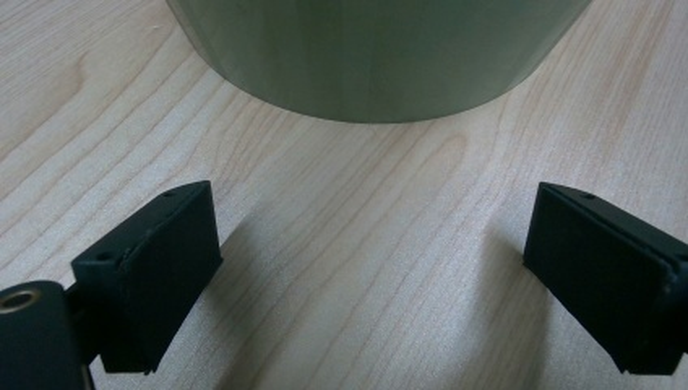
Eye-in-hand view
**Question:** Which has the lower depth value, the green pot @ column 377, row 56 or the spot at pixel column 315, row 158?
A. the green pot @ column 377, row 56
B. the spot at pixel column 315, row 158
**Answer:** A. the green pot @ column 377, row 56

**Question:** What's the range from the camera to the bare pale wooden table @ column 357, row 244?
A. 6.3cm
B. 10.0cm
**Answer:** B. 10.0cm

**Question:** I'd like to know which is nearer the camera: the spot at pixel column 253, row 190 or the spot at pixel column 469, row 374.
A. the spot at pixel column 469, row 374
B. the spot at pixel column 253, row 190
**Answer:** A. the spot at pixel column 469, row 374

